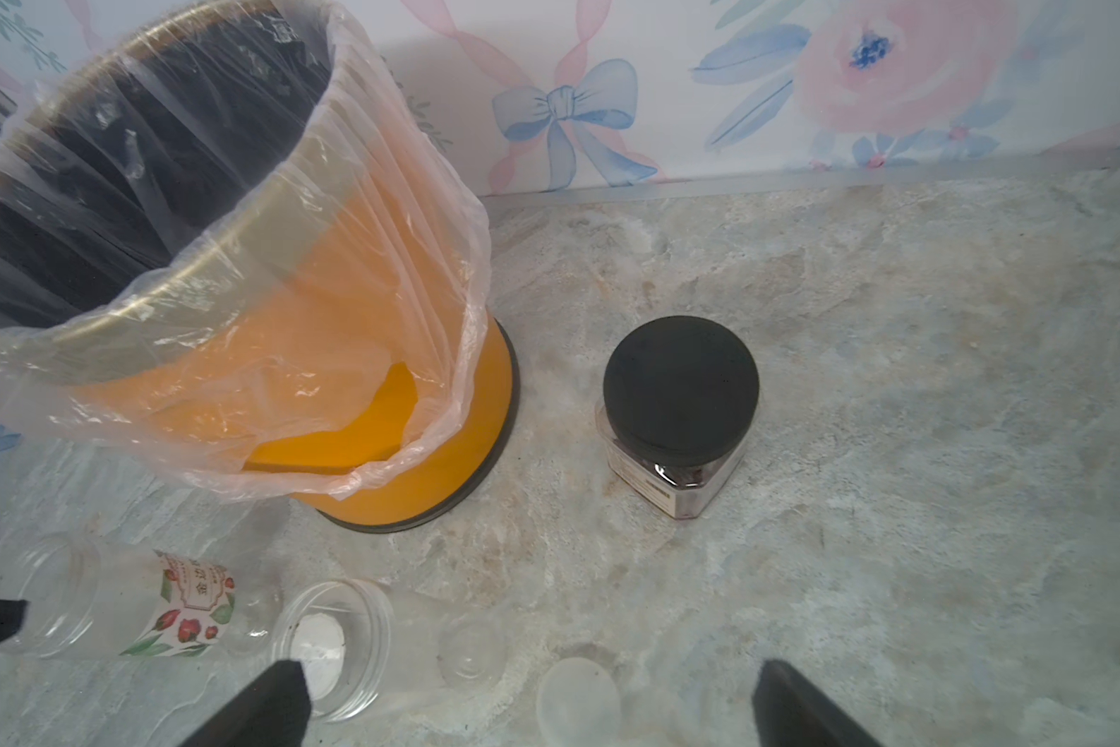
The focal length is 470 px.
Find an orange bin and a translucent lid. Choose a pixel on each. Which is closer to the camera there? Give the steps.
Orange bin: pixel (365, 342), depth ≈ 24.2 cm
Translucent lid: pixel (578, 700), depth ≈ 33.2 cm
Compare the depths: 24.2 < 33.2
Closer: orange bin
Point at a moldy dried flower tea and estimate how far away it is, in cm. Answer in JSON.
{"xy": [687, 472], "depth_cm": 27.2}
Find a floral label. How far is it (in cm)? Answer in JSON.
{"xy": [188, 615], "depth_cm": 33.4}
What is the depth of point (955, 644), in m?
0.296
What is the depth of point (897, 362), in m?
0.376
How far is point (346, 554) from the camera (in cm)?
42.0
